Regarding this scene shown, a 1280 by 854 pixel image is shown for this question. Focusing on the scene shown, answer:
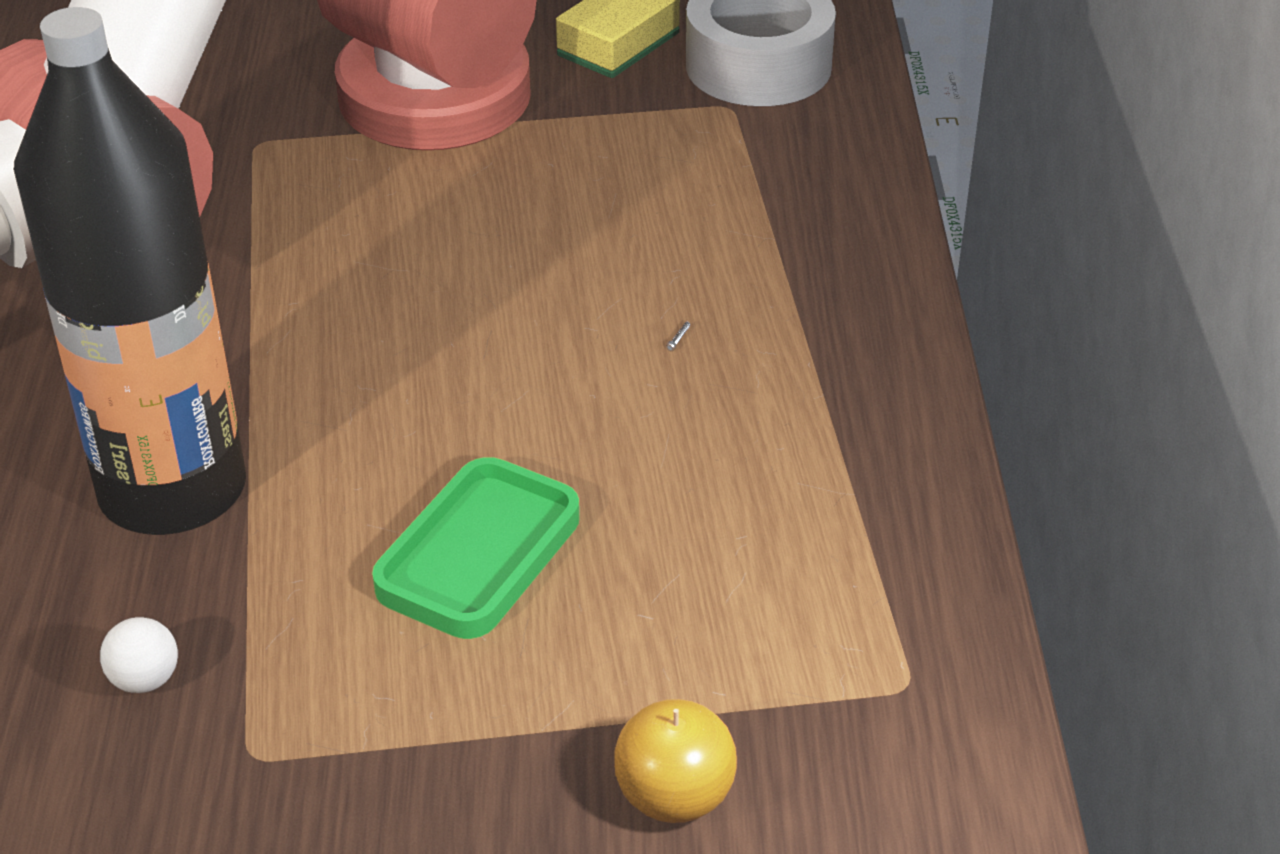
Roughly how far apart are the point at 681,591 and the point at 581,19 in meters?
0.567

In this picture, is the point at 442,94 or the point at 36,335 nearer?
the point at 36,335

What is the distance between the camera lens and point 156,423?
3.633ft

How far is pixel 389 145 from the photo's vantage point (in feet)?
4.785

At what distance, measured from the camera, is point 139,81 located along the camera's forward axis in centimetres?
120.7

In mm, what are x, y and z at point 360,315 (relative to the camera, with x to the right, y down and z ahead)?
(-182, -73, 1313)

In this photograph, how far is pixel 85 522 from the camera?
117.0cm

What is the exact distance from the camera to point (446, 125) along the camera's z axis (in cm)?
143.7

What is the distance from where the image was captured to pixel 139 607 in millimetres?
1120

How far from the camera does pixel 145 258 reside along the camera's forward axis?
1038 millimetres

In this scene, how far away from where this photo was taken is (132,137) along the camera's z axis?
1.009m

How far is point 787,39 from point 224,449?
0.558 meters

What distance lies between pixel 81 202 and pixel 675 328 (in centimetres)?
42.5

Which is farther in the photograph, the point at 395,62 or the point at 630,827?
the point at 395,62

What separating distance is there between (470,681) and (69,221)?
317mm

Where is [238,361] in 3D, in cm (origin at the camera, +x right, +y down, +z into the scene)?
(-25.5, -4.2, 127.8)

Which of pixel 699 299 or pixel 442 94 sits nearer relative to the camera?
pixel 699 299
